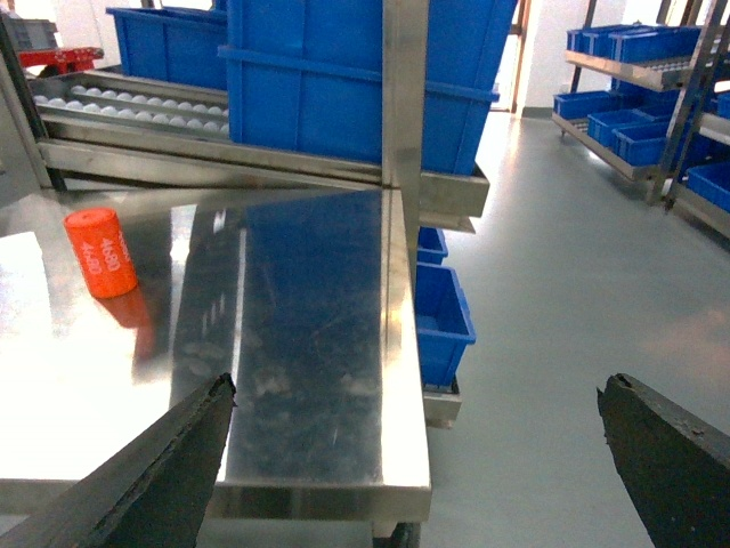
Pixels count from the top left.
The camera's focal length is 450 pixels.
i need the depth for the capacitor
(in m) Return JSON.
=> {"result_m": 0.448}
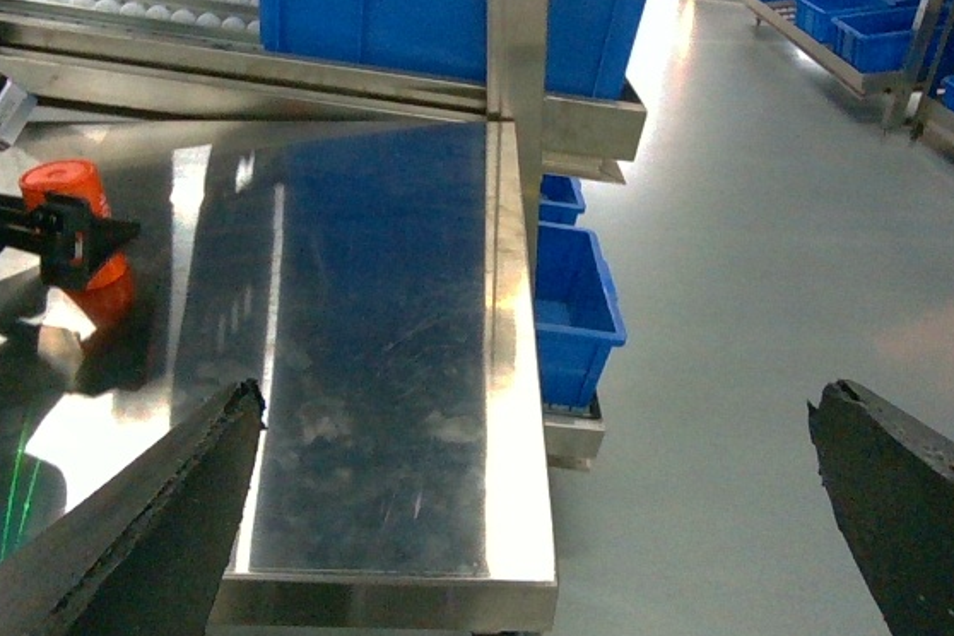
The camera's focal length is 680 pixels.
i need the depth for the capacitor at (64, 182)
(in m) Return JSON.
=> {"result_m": 0.448}
